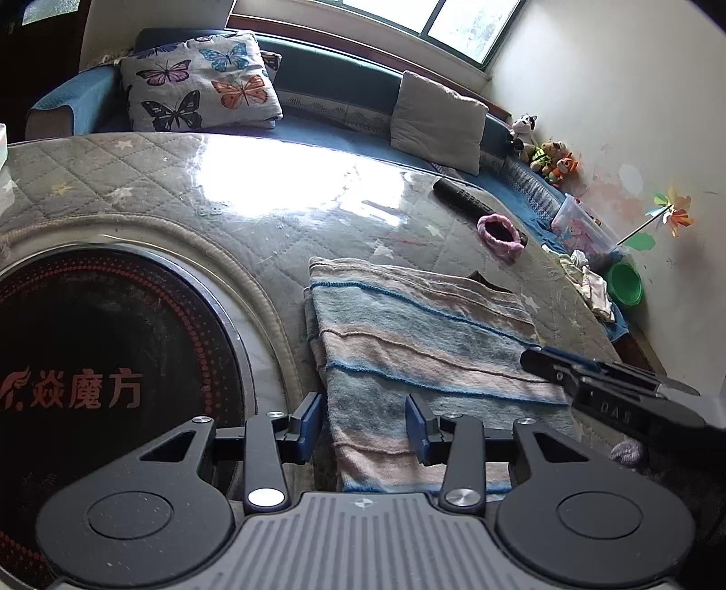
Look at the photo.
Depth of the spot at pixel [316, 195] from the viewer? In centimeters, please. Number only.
33.6

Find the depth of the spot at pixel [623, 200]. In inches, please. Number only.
56.7

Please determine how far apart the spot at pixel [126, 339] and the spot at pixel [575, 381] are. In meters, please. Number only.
0.263

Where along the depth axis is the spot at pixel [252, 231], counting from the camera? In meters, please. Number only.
0.262

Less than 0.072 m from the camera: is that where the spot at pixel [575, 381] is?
nope

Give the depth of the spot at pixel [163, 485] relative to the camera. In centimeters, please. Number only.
5.8

